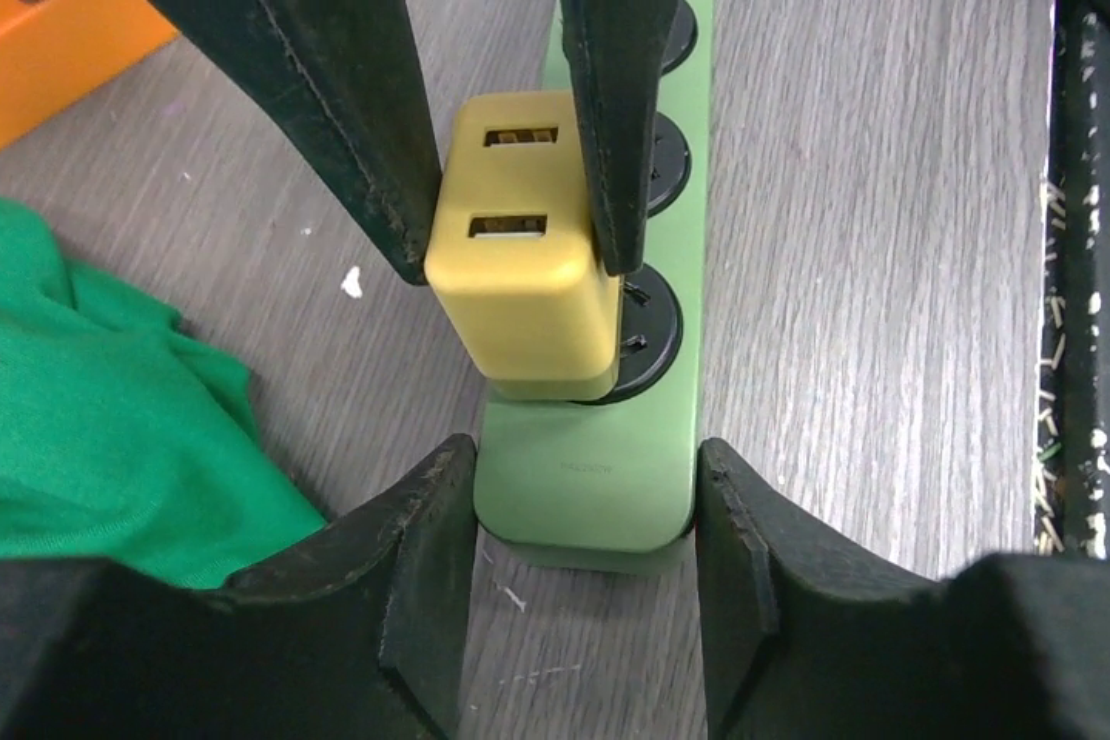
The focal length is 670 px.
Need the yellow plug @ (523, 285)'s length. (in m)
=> 0.056
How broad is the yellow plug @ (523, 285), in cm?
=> 2.4
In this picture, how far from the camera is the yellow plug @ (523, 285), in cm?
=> 9.8
